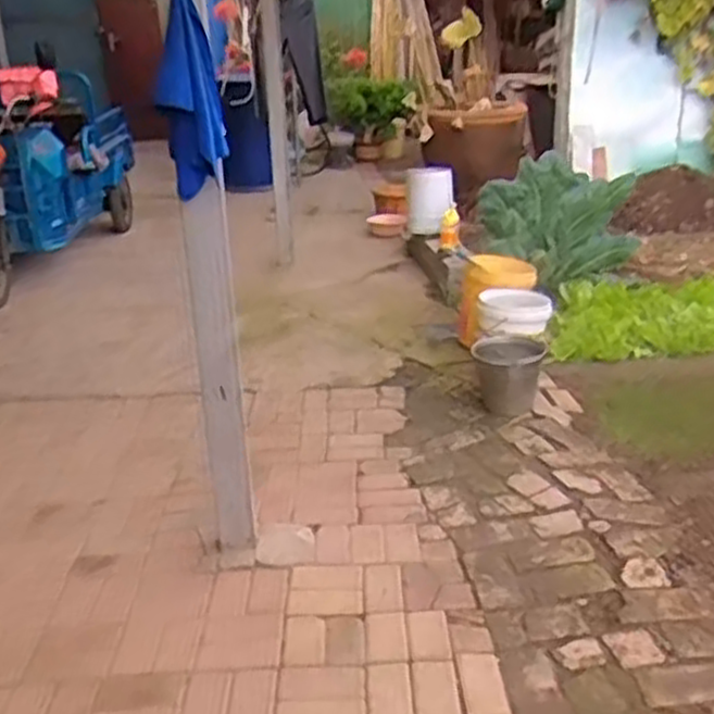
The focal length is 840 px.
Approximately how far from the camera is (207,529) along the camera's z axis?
218.1 centimetres

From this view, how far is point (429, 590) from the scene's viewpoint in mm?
1988

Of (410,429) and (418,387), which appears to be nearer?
(410,429)

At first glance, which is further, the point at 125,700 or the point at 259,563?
the point at 259,563

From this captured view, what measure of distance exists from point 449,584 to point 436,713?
0.377 m

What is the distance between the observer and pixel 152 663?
1.800 m

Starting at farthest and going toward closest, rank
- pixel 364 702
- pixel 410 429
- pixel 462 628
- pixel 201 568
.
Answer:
1. pixel 410 429
2. pixel 201 568
3. pixel 462 628
4. pixel 364 702

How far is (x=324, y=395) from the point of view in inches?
112.29

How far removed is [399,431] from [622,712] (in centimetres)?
113.5

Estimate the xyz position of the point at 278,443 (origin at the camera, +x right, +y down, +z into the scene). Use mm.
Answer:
(-242, 270, 2613)

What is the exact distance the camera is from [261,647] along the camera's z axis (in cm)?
185.5

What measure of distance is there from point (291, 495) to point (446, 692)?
2.587 feet

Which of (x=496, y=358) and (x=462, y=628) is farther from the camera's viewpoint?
(x=496, y=358)

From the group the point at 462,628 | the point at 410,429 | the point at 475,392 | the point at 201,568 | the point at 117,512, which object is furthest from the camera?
the point at 475,392

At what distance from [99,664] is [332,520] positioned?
0.699 metres

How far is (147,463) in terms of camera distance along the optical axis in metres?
2.521

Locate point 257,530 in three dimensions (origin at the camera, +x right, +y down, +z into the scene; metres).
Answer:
(-0.255, 0.445, 2.157)

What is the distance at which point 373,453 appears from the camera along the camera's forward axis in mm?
2571

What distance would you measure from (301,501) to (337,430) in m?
0.409

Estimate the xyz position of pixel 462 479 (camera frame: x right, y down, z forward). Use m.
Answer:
(0.305, 0.355, 2.419)

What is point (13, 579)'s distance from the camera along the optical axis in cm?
209.1

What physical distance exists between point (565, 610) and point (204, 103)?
1359 millimetres

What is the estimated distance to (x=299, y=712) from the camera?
1694 millimetres
